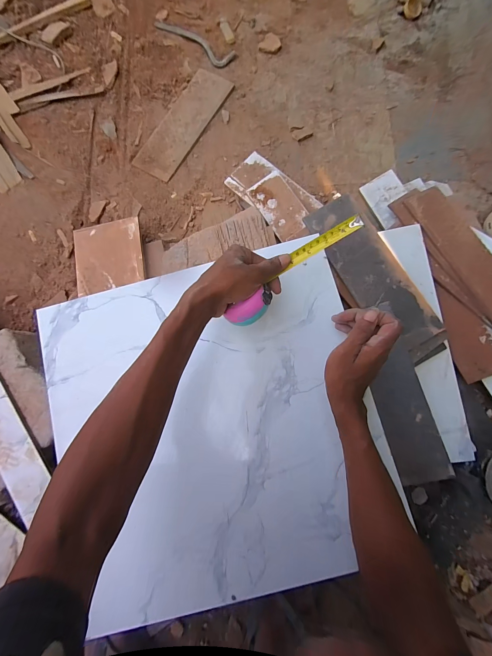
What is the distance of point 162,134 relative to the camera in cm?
62.9

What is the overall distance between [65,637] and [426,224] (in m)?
0.676

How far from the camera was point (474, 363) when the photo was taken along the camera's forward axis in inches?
18.68

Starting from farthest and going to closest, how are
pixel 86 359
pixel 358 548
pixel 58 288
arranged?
1. pixel 58 288
2. pixel 86 359
3. pixel 358 548

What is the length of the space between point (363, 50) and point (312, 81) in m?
0.146

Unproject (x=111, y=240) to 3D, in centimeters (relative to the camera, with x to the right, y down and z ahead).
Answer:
(-27.3, -17.7, 54.9)

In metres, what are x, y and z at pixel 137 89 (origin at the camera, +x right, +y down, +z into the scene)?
(-0.260, -0.574, 0.650)

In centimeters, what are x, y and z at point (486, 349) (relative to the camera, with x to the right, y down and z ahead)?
(41.4, 3.6, 46.6)

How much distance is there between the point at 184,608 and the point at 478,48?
4.008 ft

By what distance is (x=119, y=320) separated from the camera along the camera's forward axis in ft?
1.491

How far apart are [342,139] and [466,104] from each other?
278 mm

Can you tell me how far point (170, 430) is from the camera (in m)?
0.416

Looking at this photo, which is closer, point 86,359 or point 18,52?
point 86,359

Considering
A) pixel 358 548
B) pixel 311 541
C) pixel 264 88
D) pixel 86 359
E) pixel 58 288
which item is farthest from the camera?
pixel 264 88

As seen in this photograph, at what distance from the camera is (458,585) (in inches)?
17.75

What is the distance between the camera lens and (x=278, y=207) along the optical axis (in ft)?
1.857

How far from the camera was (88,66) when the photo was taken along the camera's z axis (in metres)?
0.661

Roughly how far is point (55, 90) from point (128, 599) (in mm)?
1039

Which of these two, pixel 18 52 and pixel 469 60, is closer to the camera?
pixel 469 60

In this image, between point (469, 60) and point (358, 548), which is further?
point (469, 60)

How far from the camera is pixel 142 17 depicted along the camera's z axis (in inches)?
26.86

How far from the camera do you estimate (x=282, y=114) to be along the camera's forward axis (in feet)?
2.064

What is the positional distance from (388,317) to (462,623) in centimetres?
52.1
